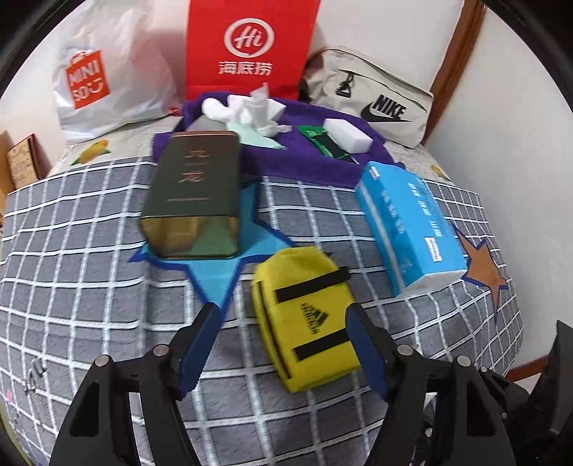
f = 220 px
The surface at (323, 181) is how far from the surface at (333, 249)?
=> Around 10.0 centimeters.
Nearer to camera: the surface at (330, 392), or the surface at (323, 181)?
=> The surface at (330, 392).
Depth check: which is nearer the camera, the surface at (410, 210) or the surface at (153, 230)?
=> The surface at (153, 230).
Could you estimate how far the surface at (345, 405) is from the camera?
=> Around 14.1 centimeters.
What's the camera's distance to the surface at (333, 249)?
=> Around 22.3 centimeters.
